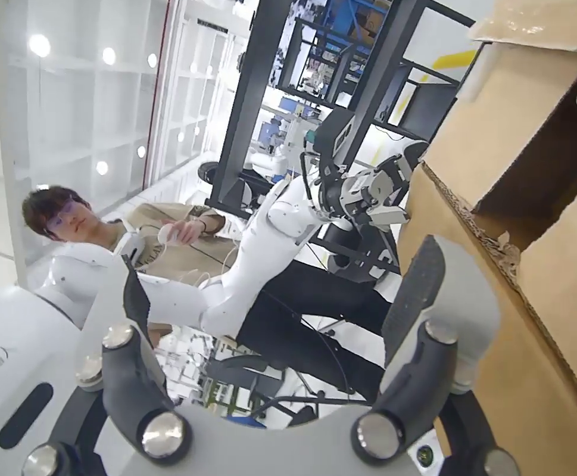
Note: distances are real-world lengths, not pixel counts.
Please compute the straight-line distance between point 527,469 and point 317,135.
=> 0.349 m
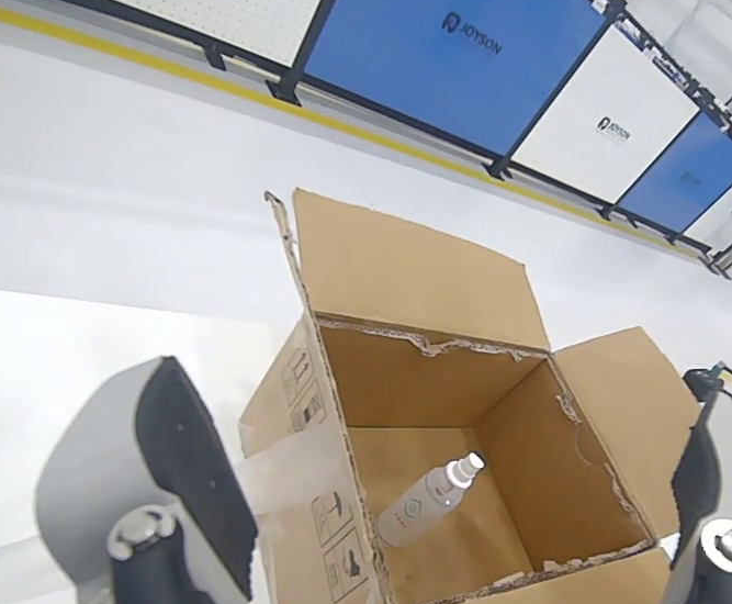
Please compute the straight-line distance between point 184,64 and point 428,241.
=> 2.091 m
